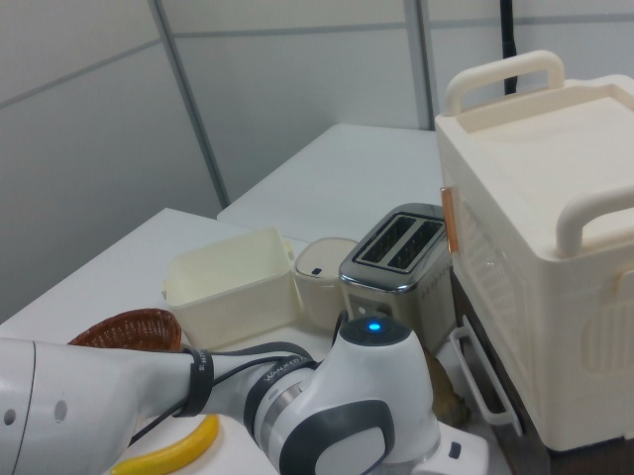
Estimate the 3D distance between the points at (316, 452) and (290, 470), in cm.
3.1
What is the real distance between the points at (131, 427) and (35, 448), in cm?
7.4
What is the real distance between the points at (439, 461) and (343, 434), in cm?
12.9
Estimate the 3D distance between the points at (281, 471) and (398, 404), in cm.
12.3
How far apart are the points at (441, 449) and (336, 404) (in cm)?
14.2
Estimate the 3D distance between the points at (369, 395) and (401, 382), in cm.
3.3
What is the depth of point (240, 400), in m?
0.612
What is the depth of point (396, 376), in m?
0.555
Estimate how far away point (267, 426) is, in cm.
55.7
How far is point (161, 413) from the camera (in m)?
0.575
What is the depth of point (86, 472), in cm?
43.0
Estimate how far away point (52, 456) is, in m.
0.410
